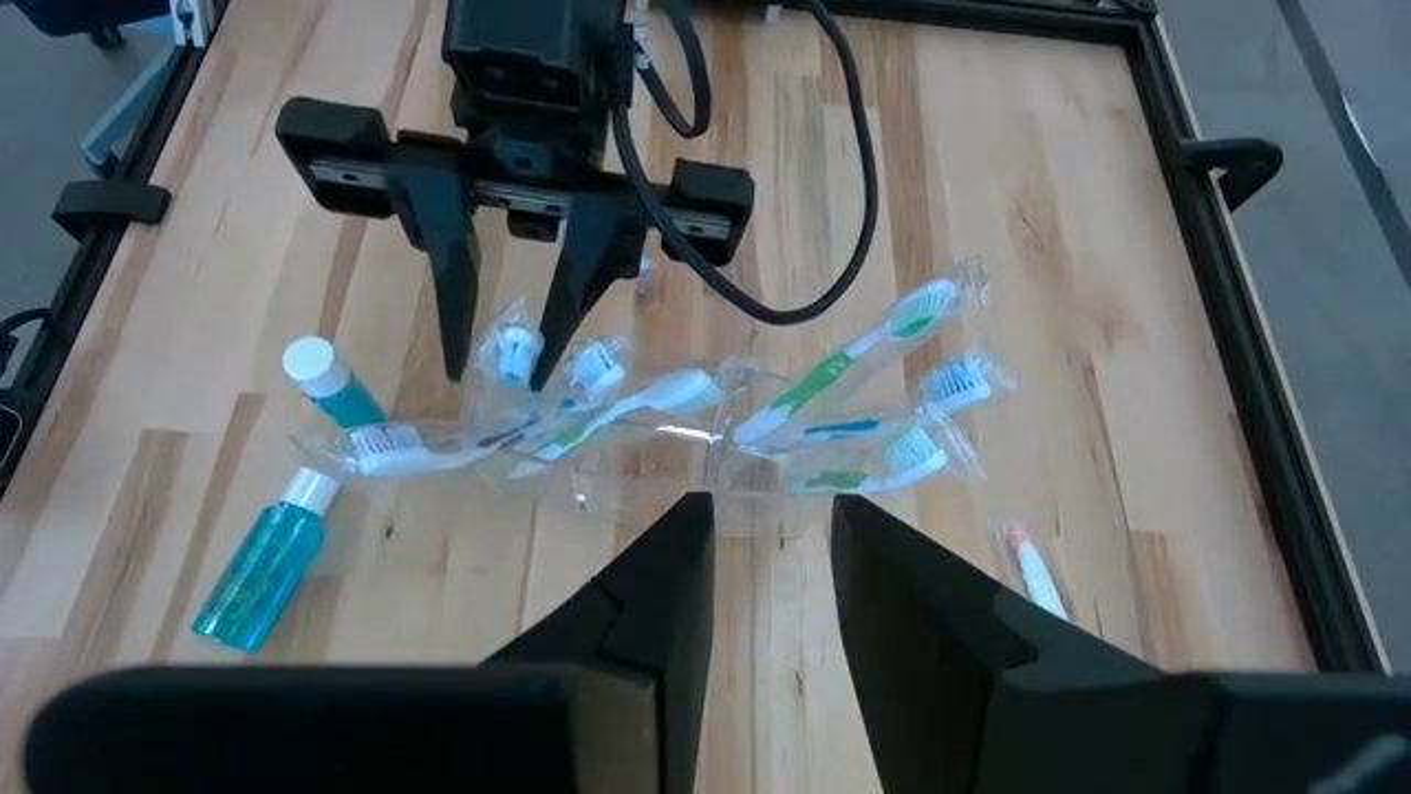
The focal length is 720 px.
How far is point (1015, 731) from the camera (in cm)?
5.5
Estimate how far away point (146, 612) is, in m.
0.35
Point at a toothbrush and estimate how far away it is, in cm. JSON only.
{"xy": [918, 312], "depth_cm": 26.5}
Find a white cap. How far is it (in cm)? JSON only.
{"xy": [316, 371], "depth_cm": 32.1}
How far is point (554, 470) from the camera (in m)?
0.41
